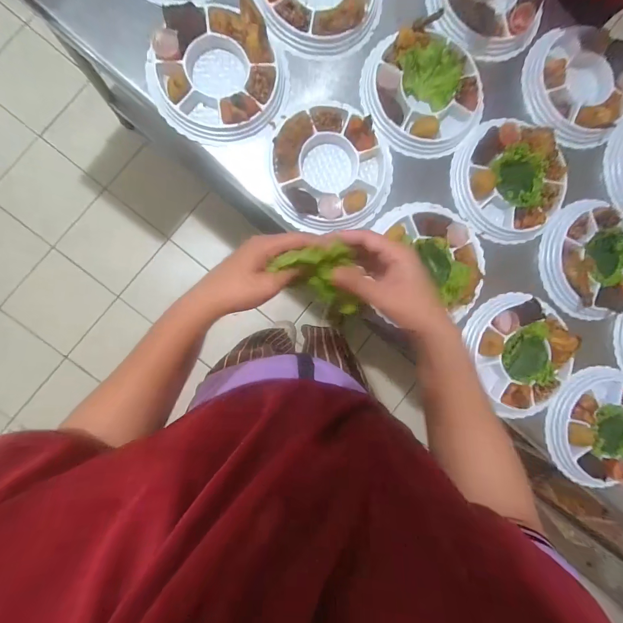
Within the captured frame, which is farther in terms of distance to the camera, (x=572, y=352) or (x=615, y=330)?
(x=615, y=330)

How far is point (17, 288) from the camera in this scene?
1309 mm

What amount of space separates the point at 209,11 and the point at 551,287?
2.533 feet

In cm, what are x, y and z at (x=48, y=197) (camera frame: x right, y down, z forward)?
(-103.3, -44.6, 128.6)

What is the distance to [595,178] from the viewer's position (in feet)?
2.16

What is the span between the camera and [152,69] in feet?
1.74

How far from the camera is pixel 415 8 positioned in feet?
1.97

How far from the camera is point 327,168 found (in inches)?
22.91

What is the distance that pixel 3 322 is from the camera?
132.2cm

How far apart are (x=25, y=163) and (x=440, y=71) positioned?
148.7cm

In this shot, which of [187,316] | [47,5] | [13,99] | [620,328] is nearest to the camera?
[187,316]

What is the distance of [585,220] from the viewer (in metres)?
0.62

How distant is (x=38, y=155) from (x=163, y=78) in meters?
1.10

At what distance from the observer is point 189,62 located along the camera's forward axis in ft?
1.76

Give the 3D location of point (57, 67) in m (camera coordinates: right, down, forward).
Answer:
(-1.168, -1.124, 1.505)

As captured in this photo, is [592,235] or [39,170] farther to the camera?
[39,170]

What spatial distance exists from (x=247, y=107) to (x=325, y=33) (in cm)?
19.3

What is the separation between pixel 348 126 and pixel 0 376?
5.694ft

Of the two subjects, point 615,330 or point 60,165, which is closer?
point 615,330

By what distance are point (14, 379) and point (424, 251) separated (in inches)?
70.20

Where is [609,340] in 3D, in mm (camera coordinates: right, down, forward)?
(608, 59, 666)

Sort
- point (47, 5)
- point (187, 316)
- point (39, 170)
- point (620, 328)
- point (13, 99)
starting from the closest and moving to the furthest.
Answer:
point (187, 316) → point (47, 5) → point (620, 328) → point (39, 170) → point (13, 99)

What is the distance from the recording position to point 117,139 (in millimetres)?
1211
